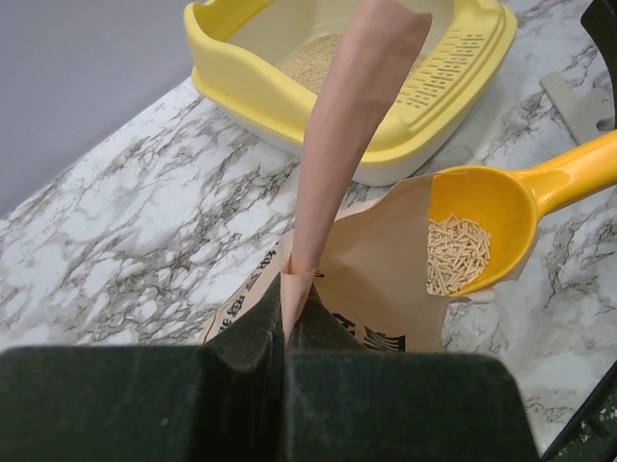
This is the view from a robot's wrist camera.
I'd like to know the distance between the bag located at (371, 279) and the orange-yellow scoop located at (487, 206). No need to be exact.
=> The estimated distance from the orange-yellow scoop located at (487, 206) to the bag located at (371, 279) is 83 millimeters.
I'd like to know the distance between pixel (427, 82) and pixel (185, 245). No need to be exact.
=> The estimated distance from pixel (185, 245) to pixel (427, 82) is 334 millimeters.
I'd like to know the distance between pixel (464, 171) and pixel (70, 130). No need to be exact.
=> The estimated distance from pixel (70, 130) to pixel (464, 171) is 644 millimeters.
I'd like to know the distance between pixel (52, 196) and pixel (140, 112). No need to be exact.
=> The estimated distance from pixel (140, 112) to pixel (52, 196) is 201 millimeters.
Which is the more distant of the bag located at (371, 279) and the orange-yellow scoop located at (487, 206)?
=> Of the bag located at (371, 279) and the orange-yellow scoop located at (487, 206), the more distant from the viewpoint is the orange-yellow scoop.
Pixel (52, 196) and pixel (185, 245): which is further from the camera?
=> Of pixel (52, 196) and pixel (185, 245), the more distant from the viewpoint is pixel (52, 196).
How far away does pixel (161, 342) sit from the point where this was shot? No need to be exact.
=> In this image, the depth of pixel (161, 342) is roughly 404 millimeters.
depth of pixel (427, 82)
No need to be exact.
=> Pixel (427, 82) is at a depth of 380 millimeters.
